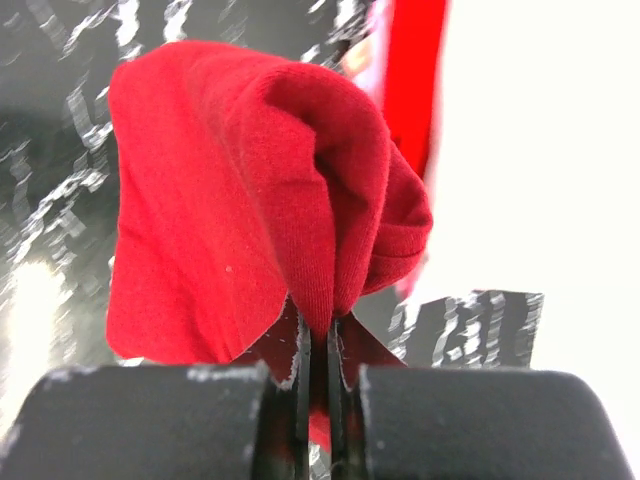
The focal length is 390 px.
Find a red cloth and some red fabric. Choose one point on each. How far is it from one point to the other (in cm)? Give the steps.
Red cloth: pixel (270, 185), depth ≈ 10.0 cm
Red fabric: pixel (418, 19), depth ≈ 25.8 cm
Gap in the image plane ≈ 15.5 cm
Depth gap = 25.8 - 10.0 = 15.8 cm
Straight-line distance = sqrt(gap in the image plane^2 + depth gap^2) = sqrt(15.5^2 + 15.8^2) = 22.1 cm
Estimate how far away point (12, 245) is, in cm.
27.8
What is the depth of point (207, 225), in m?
0.20
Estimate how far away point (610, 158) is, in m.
0.23
